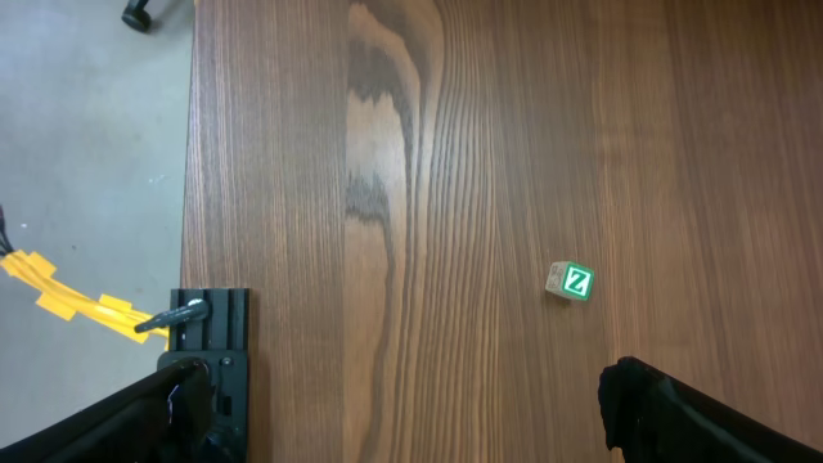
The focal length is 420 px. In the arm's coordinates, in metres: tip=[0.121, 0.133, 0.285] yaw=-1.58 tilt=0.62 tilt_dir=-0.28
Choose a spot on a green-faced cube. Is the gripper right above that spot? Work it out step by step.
Green-faced cube: at (570, 281)
Spot straight below the gripper: (350, 311)
Gap right in the picture ≈ 0.206 m
Gap up in the picture ≈ 0.029 m
Picture right, in the arm's axes = (cos(yaw), sin(yaw)) = (cos(-1.58), sin(-1.58)) = (-0.009, -1.000)
Picture up, in the arm's axes = (-sin(yaw), cos(yaw)) = (1.000, -0.009)
Move = gap right × picture right + gap up × picture up = 0.206 × (-0.009, -1.000) + 0.029 × (1.000, -0.009) = (0.027, -0.206) m
New position = tip + move = (0.121, 0.133) + (0.027, -0.206) = (0.148, -0.073) m
Length of the move = √(0.027² + (-0.206)²) = 0.208 m
Lined up (within 0.02 m)? 0.208 ≥ 0.02, so no
